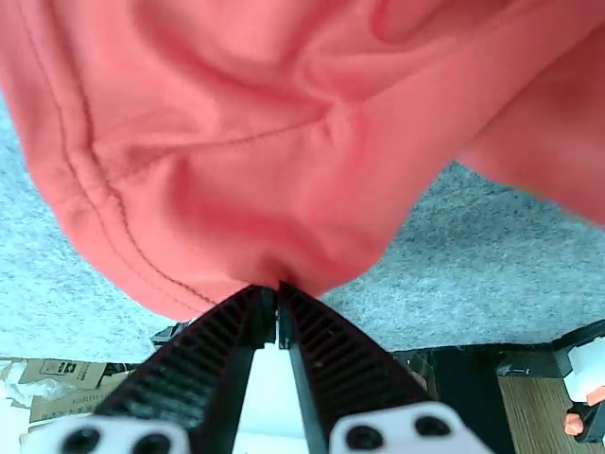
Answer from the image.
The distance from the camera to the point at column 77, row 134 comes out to 6 inches.
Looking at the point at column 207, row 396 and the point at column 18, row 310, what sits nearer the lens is the point at column 207, row 396.
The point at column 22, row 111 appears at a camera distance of 6 inches.
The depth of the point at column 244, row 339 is 4 inches.
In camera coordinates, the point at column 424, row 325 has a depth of 10 inches.
